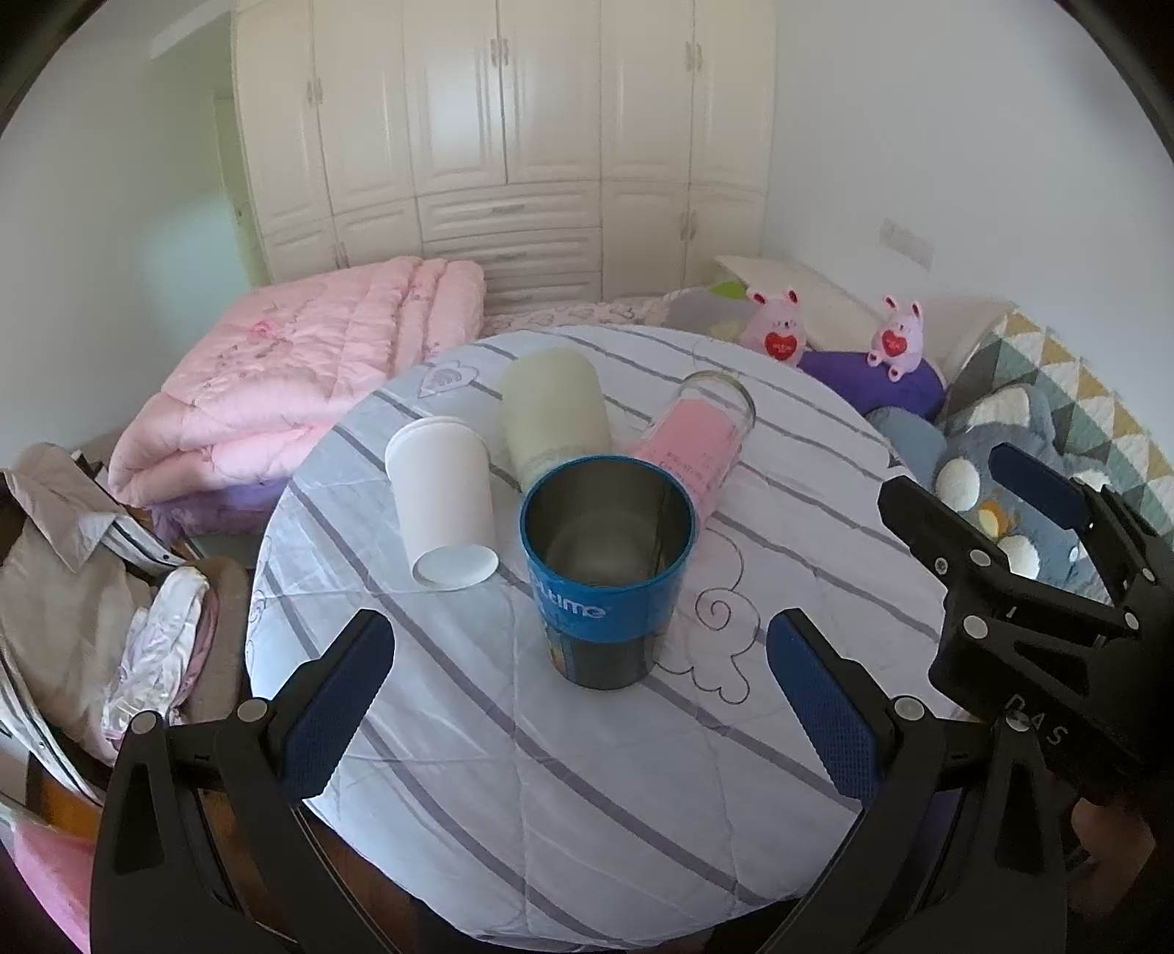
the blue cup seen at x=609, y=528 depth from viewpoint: 21 cm
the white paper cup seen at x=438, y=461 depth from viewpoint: 26 cm
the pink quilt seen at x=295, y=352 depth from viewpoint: 87 cm
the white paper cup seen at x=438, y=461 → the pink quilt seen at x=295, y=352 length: 88 cm
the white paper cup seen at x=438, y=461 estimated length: 11 cm
